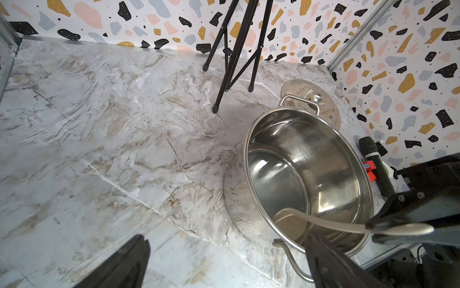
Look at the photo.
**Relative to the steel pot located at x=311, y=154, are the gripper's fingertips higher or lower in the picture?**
In the picture, the gripper's fingertips appear lower than the steel pot located at x=311, y=154.

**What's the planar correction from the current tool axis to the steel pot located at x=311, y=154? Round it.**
Move 22 cm to the right and 11 cm down.

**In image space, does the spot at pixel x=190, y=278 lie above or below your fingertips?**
The spot at pixel x=190, y=278 appears below the fingertips in the photo.

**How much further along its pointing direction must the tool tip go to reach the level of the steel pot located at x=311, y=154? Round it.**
Roughly 31 cm.

